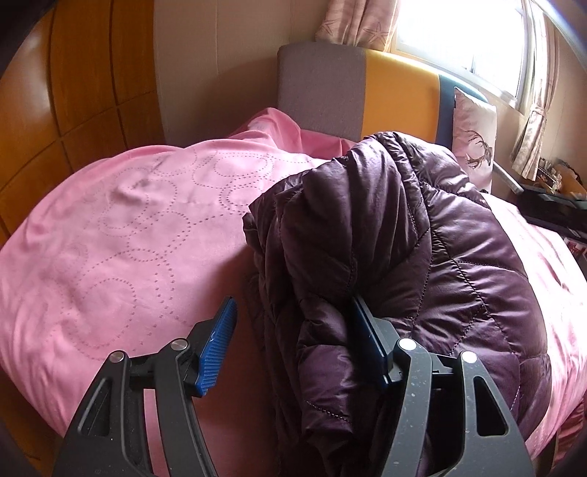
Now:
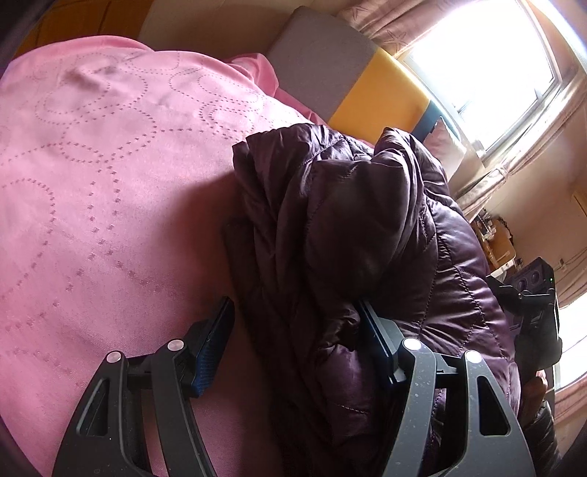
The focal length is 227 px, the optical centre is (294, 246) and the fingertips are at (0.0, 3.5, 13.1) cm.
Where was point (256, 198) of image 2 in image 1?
[257, 251]
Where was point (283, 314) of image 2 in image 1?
[274, 324]
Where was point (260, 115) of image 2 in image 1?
[269, 179]
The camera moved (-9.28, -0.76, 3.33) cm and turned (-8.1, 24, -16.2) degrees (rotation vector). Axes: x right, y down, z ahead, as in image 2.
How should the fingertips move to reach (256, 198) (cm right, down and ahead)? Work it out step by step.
Match in image 1: (257, 251)
Lens distortion: small
Without the rotation = (257, 251) rotated by (8.1, -24, 16.2) degrees = (151, 189)
Parallax in x = 151 - 256 = -105 px
Pixels from centre = 151 - 294 = -143 px
Depth = (focal length × move right - pixels from centre × move ahead) / parallax = (227 × (-9.28) - (-143) × 3.33) / (-105) = (-2106.56 - (-476.19)) / (-105) = -1630.37 / (-105) = 15.5 cm
Right of the camera = (x - centre x) × depth / focal length = (256 - 294) × 15.5 / 227 = -2.6 cm
Down from the camera = (y - centre y) × depth / focal length = (198 - 246) × 15.5 / 227 = -3.3 cm
Offset = (right, down, depth) - fingertips = (-2.6, -3.3, 15.5) - (0.0, 3.5, 13.1) = (-2.6, -6.8, 2.4) cm
Would closing now pinch that exact spot? no
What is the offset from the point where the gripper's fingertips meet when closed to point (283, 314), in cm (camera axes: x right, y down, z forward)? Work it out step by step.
Match in image 1: (274, 324)
Lens distortion: small
Without the rotation = (274, 324) rotated by (8.1, -24, 16.2) degrees = (152, 275)
Parallax in x = 152 - 283 = -131 px
Pixels from centre = 152 - 294 = -142 px
Depth = (focal length × move right - pixels from centre × move ahead) / parallax = (227 × (-9.28) - (-142) × 3.33) / (-131) = (-2106.56 - (-472.86)) / (-131) = -1633.7 / (-131) = 12.5 cm
Right of the camera ≈ -0.6 cm
Down from the camera ≈ 3.9 cm
Offset = (right, down, depth) - fingertips = (-0.6, 3.9, 12.5) - (0.0, 3.5, 13.1) = (-0.6, 0.4, -0.6) cm
Would closing now pinch that exact spot? yes
